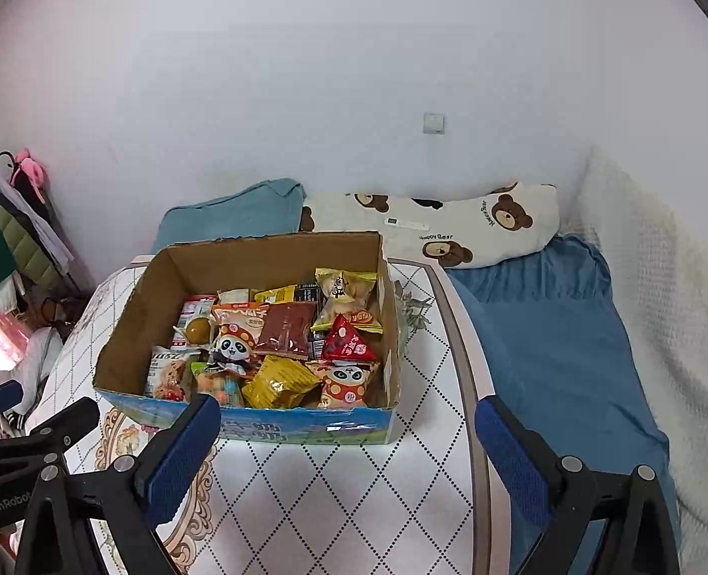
**Report the depth value at the point at <160, 175>.**
The scene depth at the point at <160, 175> is 107.6 cm.

**Which is closer to where the photo was taken from, the point at <499, 218> or the red triangle packet near <346, 343>?**
Checking the point at <499, 218> against the red triangle packet near <346, 343>, the one with less depth is the red triangle packet near <346, 343>.

**Is the point at <296, 89> more in the foreground than the bed near <550, 328>?**
No.

**Can you tell how far the point at <154, 411> is from the camera?**
From the lens, the point at <154, 411> is about 24.4 cm away.

**which one is more distant the point at <385, 157> or the point at <309, 250>**
As for the point at <385, 157> and the point at <309, 250>, the farther away is the point at <385, 157>.

